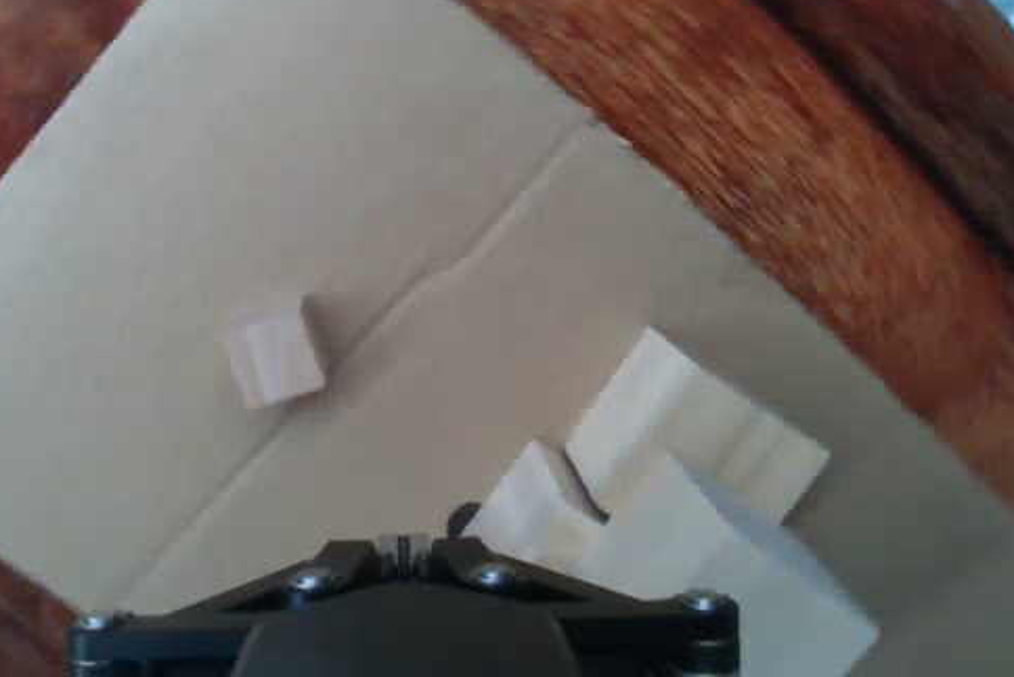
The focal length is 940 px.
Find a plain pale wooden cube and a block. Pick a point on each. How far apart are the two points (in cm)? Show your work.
Plain pale wooden cube: at (273, 348), depth ≈ 34.1 cm
Block: at (663, 407), depth ≈ 33.7 cm
Offset in the image plane ≈ 14.1 cm
Depth offset = 34.1 - 33.7 = 0.4 cm
Distance = √(offset in the image plane² + depth offset²) = √(14.1² + 0.4²) = 14.1 cm
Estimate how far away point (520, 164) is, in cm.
36.4
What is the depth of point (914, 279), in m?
0.392
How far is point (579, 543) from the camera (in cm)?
33.0
